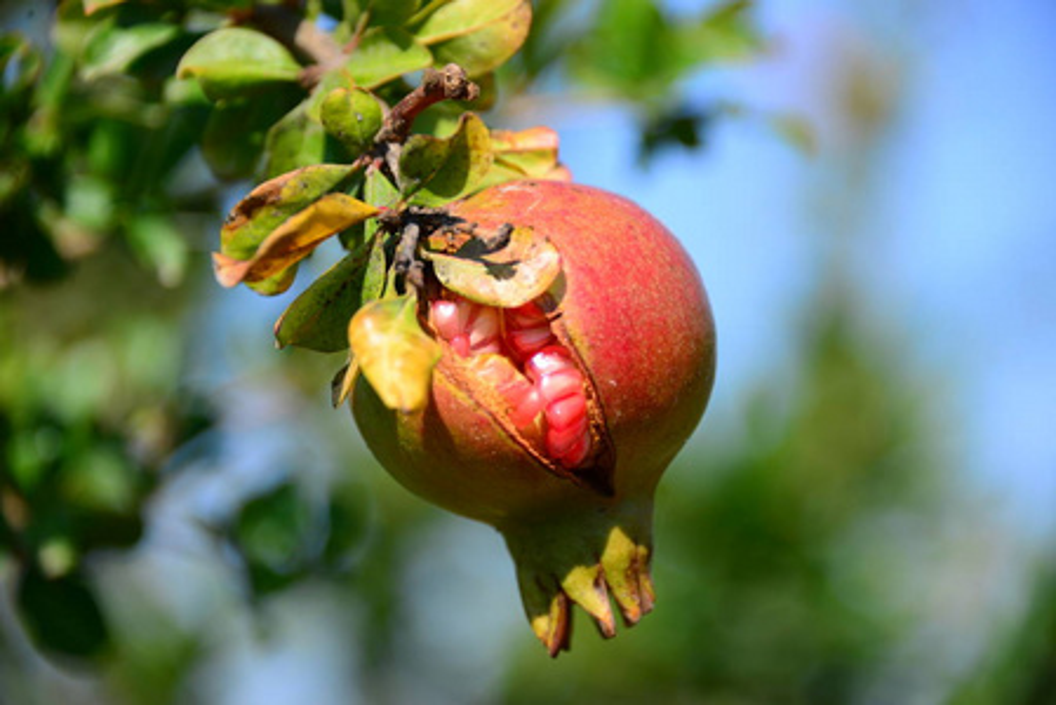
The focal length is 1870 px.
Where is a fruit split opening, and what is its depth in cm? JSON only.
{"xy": [530, 374], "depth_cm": 36.6}
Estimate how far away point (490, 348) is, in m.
0.366
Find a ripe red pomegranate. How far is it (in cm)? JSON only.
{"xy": [560, 403], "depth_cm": 36.4}
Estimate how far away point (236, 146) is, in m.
0.459
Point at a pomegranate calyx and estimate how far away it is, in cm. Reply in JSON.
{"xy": [584, 569], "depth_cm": 39.5}
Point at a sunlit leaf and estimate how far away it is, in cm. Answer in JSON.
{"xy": [295, 238], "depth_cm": 35.1}
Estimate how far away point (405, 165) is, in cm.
37.1
